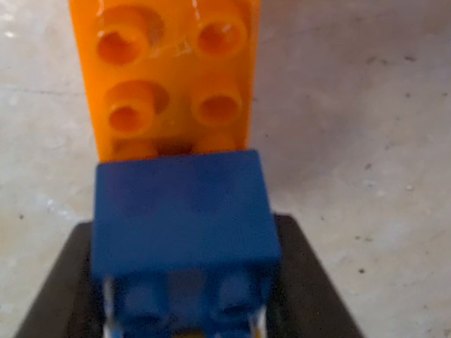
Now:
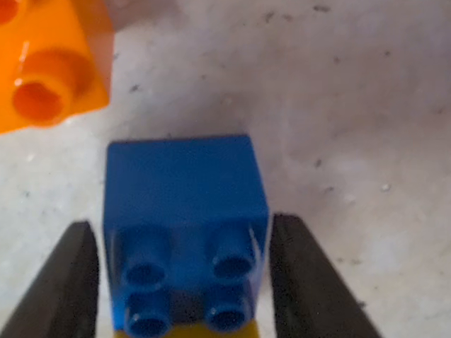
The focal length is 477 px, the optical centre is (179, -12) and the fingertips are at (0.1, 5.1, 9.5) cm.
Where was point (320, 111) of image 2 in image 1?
[382, 130]
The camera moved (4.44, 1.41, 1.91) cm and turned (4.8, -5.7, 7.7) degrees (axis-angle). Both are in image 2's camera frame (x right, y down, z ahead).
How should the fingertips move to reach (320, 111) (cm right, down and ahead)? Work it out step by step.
Match in image 1: (382, 130)
Lens distortion: small
Corrected for the turn = (382, 130) rotated by (-4.8, 5.7, -7.7) degrees = (469, 149)
Parallax in x = 469 - 320 = 149 px
Pixels from centre = 469 - 179 = 290 px
Depth = (focal length · move right - pixels from centre · move ahead) / parallax = (477 · 4.44 - 290 · 1.91) / 149 = (2117.88 - 553.9) / 149 = 1563.98 / 149 = 10.5 cm
Right of the camera ≈ 3.1 cm
Down from the camera ≈ 2.5 cm
From the fingertips = (right, down, depth) - fingertips = (3.1, 2.5, 10.5) - (0.1, 5.1, 9.5) = (3.0, -2.6, 1.0) cm
Would closing now pinch that exact spot? no
